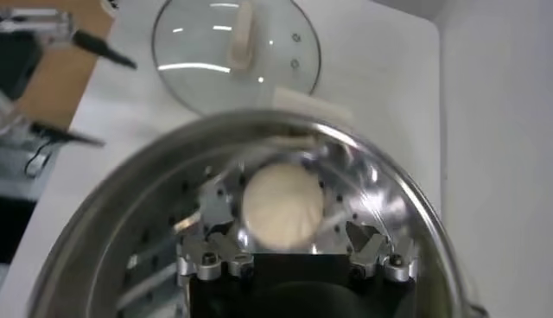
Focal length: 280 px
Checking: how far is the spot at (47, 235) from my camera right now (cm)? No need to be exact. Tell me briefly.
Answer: The spot at (47, 235) has a depth from the camera of 36 cm.
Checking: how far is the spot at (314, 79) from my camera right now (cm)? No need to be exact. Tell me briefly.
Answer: The spot at (314, 79) has a depth from the camera of 49 cm.
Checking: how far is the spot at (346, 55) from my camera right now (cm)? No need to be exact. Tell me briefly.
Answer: The spot at (346, 55) has a depth from the camera of 53 cm.
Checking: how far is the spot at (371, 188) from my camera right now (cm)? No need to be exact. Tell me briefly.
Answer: The spot at (371, 188) has a depth from the camera of 25 cm.
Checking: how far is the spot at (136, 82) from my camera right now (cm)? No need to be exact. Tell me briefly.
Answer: The spot at (136, 82) has a depth from the camera of 43 cm.
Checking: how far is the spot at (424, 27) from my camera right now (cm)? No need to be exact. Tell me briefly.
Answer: The spot at (424, 27) has a depth from the camera of 59 cm.
